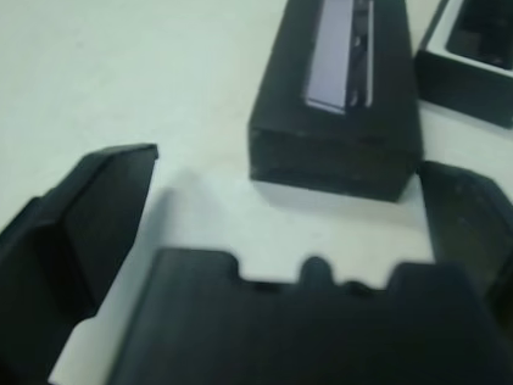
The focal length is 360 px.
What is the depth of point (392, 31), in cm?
15.3
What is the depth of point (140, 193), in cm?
10.5
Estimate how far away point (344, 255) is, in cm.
11.6
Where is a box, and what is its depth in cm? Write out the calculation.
Position in the image: (334, 123)
Endpoints: (264, 75), (417, 98)
Apparent size = √((417 − 264)² + (98 − 75)²) = 155 px
Real size ≈ 5.5 cm
Distance = focal length × real size / apparent size = 360 × 5.5 / 155 = 12.8 cm
